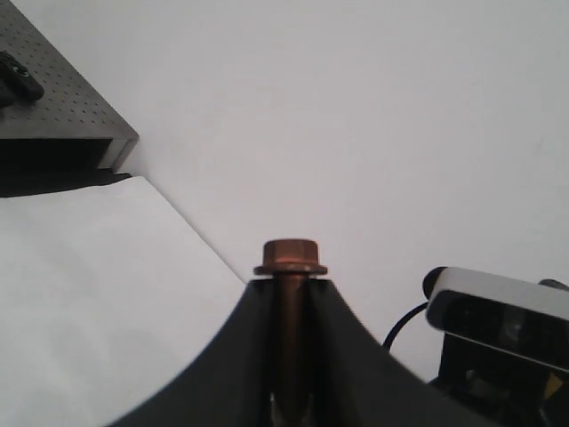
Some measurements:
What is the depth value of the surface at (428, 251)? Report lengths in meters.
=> Close to 0.605 meters.
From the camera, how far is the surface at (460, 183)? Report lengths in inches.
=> I'd estimate 22.7 inches.
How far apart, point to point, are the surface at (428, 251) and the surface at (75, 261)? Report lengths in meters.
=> Just about 0.458 meters.
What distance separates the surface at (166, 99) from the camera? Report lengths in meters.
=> The depth is 0.731 meters.
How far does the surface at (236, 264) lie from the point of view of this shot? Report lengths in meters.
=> That's 0.730 meters.
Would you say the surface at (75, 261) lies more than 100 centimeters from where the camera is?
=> No.
